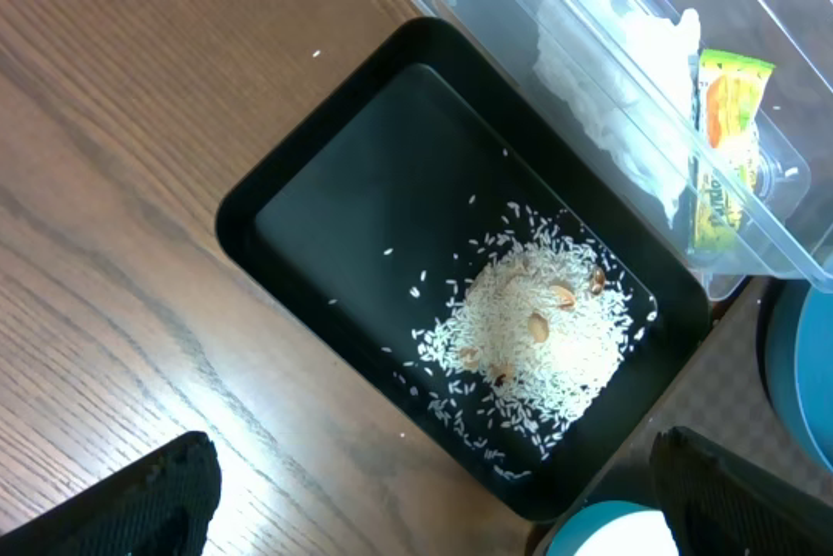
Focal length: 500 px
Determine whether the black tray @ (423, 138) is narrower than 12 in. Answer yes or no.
yes
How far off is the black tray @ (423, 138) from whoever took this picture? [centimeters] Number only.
33.2
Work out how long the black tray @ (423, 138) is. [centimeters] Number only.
28.2
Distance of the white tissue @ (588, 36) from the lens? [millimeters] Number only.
264
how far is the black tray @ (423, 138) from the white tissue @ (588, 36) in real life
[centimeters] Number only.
11.7
